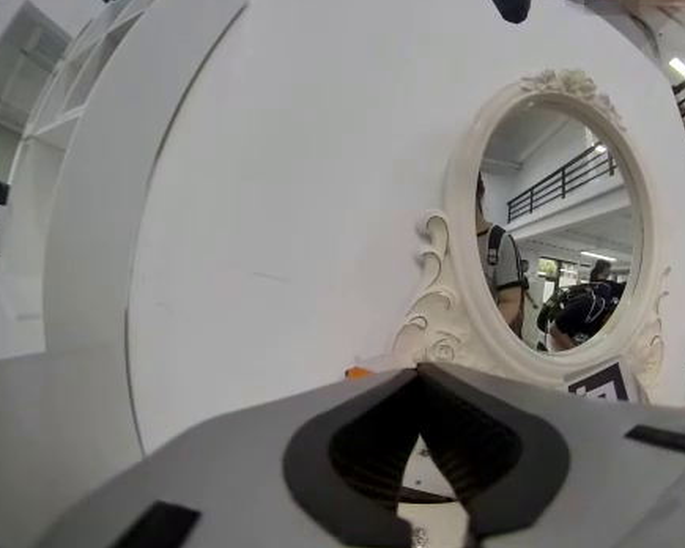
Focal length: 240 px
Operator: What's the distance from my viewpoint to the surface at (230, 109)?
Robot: 18.5 inches
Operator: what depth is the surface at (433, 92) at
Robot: 14.3 inches
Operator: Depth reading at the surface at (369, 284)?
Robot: 15.9 inches
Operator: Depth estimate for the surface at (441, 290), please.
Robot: 14.5 inches
